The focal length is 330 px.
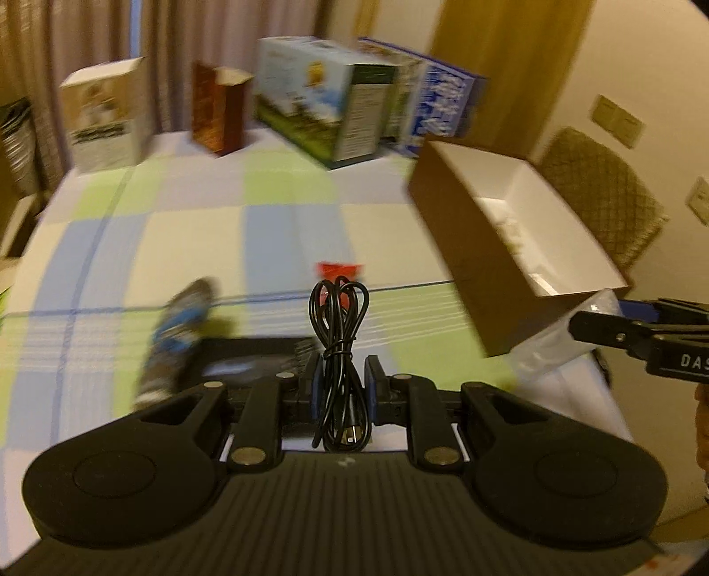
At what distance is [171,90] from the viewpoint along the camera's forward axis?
109.1 centimetres

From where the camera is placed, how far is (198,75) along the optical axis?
17.63 inches

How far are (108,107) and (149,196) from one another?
0.18 metres

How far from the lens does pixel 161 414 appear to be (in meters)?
0.07

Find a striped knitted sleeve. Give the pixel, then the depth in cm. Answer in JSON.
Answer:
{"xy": [177, 337], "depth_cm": 23.0}

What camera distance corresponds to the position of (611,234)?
0.64 metres

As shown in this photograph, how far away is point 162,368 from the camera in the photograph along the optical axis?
21.0 cm

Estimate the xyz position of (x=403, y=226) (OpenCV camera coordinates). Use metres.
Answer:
(0.087, -0.085, 0.499)

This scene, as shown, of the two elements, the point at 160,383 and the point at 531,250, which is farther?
the point at 531,250

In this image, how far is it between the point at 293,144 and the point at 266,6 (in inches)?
37.28

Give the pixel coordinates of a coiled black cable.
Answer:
[339,350]

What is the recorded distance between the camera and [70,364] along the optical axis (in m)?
0.25

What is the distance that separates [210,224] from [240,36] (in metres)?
1.10

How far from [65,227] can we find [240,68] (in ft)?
3.62

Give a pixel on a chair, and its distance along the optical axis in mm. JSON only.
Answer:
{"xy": [607, 200], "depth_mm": 641}

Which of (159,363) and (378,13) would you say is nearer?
(159,363)

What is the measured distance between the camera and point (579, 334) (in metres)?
0.18

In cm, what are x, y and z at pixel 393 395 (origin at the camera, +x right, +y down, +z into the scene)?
(1.5, 3.5, 9.8)

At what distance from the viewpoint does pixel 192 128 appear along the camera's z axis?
531 mm

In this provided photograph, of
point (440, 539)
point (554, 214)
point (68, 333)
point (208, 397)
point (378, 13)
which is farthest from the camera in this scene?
point (378, 13)

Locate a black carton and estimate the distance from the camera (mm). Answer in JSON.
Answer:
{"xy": [248, 355], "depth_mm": 259}
